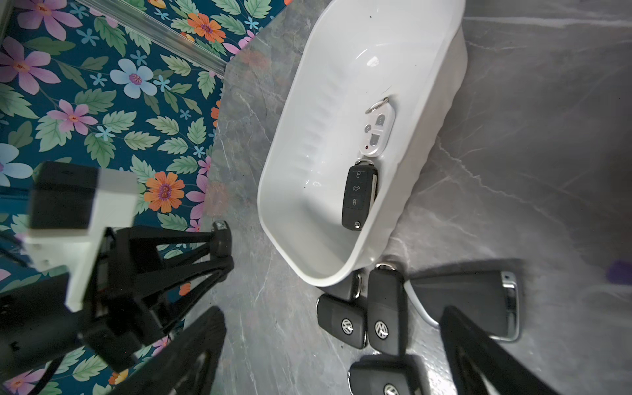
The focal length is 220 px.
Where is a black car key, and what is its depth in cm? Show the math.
Location: (341, 317)
Endpoints: (336, 337), (348, 303)
Apparent span = √((348 - 336)² + (337 - 303)²) = 36 px
Physical span ≈ 3.3 cm
Depth = focal length × physical span / apparent span = 220 × 3.3 / 36 = 20.2 cm
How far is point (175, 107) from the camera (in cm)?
62.1
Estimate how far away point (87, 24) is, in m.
0.50
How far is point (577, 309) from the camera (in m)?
0.13
